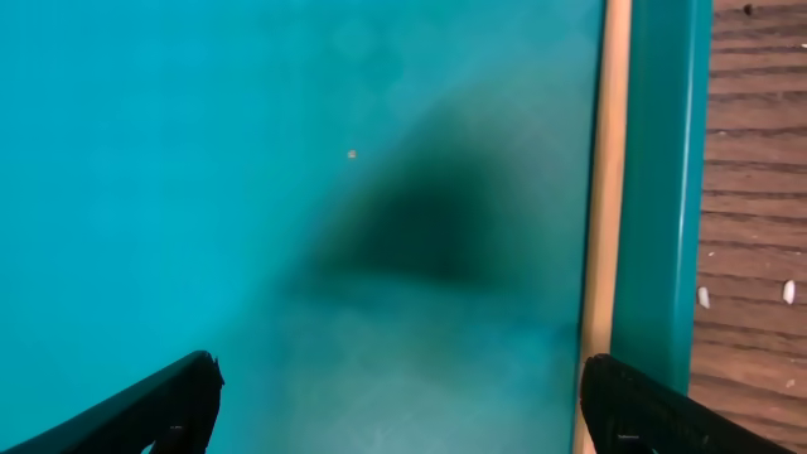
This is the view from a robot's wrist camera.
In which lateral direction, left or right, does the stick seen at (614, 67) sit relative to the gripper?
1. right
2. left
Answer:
1
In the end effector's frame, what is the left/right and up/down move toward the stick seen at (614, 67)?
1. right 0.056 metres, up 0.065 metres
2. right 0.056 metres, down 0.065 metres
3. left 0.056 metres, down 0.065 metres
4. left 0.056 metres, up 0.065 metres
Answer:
1
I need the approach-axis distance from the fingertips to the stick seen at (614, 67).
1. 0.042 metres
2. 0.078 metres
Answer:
1
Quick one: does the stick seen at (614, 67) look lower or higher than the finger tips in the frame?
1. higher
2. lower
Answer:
1
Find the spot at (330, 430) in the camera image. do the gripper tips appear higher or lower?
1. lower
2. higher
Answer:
2
